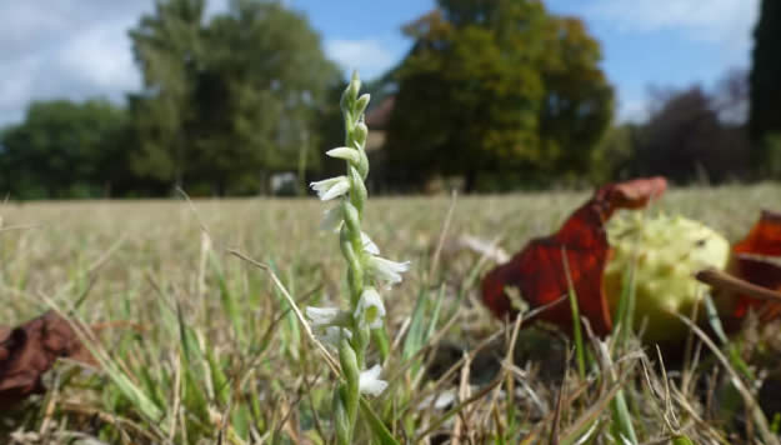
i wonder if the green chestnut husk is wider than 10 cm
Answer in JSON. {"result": false}
